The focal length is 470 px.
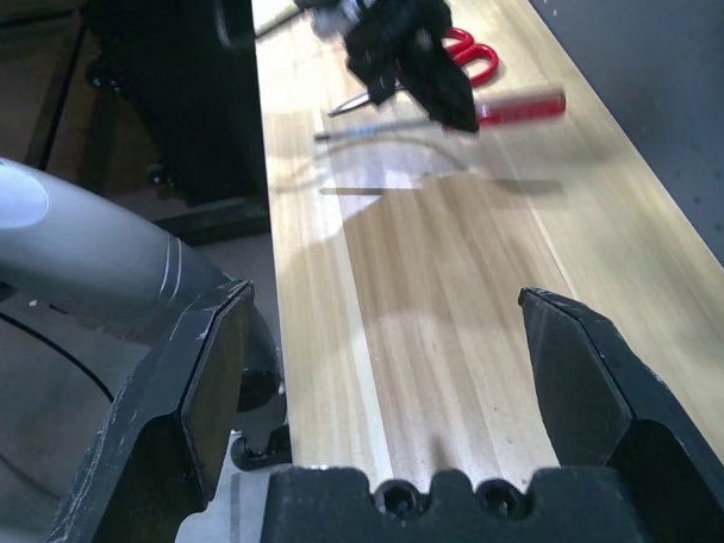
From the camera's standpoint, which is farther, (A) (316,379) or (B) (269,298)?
(B) (269,298)

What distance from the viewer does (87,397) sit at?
97.7cm

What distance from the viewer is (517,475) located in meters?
0.24

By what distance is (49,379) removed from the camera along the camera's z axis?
1008 mm

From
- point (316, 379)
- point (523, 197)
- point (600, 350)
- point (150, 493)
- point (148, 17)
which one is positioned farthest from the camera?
point (148, 17)

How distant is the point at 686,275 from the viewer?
0.991 ft

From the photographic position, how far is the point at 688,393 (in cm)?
26.1

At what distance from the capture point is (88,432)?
0.93 m

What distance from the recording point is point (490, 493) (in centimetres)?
6.2

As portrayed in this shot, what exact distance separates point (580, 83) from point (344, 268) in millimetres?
280

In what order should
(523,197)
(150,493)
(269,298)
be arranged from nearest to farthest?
(150,493)
(523,197)
(269,298)

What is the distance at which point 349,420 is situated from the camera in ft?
0.86

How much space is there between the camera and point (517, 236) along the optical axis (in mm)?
328

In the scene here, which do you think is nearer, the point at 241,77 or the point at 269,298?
the point at 241,77

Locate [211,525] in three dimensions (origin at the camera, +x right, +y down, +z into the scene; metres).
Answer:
(-0.256, 0.432, 0.776)

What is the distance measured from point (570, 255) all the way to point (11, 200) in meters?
0.39

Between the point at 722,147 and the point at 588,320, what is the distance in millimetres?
273

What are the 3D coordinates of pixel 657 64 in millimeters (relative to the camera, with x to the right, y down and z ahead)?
(208, -146, 333)

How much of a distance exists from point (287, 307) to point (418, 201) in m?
0.13

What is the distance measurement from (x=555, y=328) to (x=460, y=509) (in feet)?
0.20

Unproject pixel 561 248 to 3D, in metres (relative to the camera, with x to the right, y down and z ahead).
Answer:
(0.135, -0.016, 0.320)

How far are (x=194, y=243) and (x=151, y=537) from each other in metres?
1.08

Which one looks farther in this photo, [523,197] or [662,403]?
[523,197]
